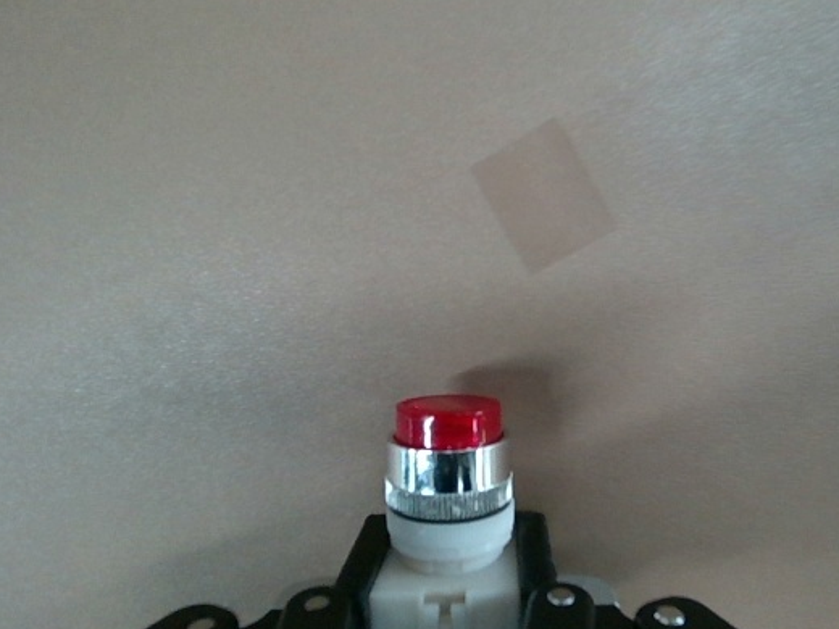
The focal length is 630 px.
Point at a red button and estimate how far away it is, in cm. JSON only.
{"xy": [442, 421], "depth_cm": 12.2}
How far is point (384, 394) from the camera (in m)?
0.153
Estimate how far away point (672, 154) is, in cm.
14.1
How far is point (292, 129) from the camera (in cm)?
14.6
